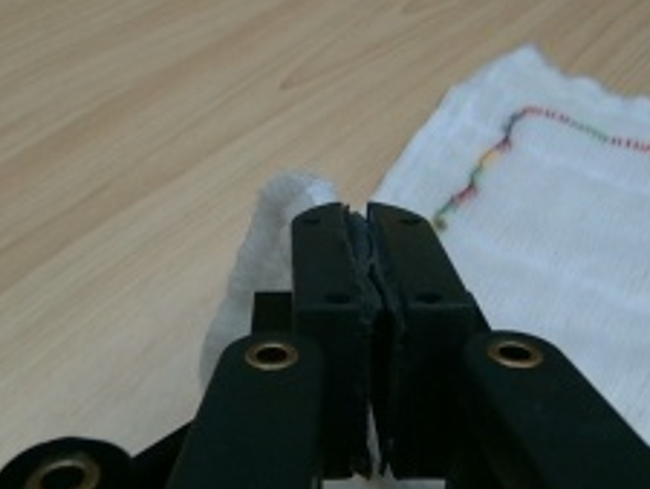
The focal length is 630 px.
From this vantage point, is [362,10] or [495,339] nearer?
[495,339]

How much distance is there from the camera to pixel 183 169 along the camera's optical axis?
0.219 m

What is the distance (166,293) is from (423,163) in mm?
103

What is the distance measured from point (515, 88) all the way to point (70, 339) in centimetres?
19.4

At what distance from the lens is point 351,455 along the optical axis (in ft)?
0.265

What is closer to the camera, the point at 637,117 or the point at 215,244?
the point at 215,244

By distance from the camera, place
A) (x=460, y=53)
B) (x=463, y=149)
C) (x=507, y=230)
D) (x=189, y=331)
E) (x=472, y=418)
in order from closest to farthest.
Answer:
1. (x=472, y=418)
2. (x=189, y=331)
3. (x=507, y=230)
4. (x=463, y=149)
5. (x=460, y=53)

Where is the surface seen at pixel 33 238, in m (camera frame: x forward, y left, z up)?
(0.197, 0.093, 0.002)

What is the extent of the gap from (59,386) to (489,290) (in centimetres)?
13.1

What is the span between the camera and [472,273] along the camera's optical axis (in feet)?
0.662

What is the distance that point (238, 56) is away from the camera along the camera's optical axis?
25.8 centimetres

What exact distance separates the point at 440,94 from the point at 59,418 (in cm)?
18.2

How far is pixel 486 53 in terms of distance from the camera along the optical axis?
27.1 centimetres

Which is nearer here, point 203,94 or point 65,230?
point 65,230

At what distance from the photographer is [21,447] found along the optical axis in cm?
15.8

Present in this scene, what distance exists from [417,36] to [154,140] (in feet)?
0.405

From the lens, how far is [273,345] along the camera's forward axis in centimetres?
7.5

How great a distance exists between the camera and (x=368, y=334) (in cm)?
8.0

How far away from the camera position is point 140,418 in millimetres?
165

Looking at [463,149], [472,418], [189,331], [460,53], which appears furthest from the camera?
[460,53]

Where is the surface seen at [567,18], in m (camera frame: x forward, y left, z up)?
(0.291, -0.110, 0.102)

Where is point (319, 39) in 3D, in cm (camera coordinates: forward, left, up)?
(26.8, 0.3, 8.6)

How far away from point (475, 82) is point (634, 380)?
133 mm
